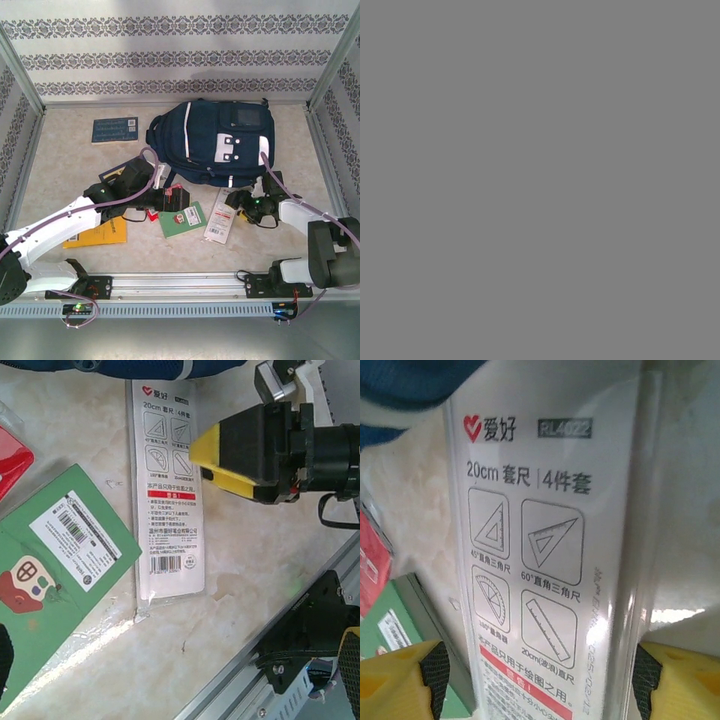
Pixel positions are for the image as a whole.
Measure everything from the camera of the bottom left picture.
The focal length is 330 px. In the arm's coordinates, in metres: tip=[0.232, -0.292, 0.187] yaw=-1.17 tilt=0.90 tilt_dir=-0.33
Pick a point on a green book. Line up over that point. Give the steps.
Green book: pixel (17, 577)
Going straight down, the gripper lands at: (18, 604)
Error right in the image ≈ -0.002 m
Error up in the image ≈ 0.017 m
Image right, in the arm's axes = (cos(yaw), sin(yaw)) = (cos(-1.17), sin(-1.17)) = (0.390, -0.921)
Image up, in the arm's axes = (-sin(yaw), cos(yaw)) = (0.921, 0.390)
Move = error right × image right + error up × image up = -0.002 × (0.390, -0.921) + 0.017 × (0.921, 0.390) = (0.015, 0.008) m
Goal = tip + move = (0.232, -0.292) + (0.015, 0.008) = (0.247, -0.284) m
Distance to move = √(0.015² + 0.008²) = 0.017 m
Lined up before moving (within 0.02 m)? 0.017 < 0.02, so yes
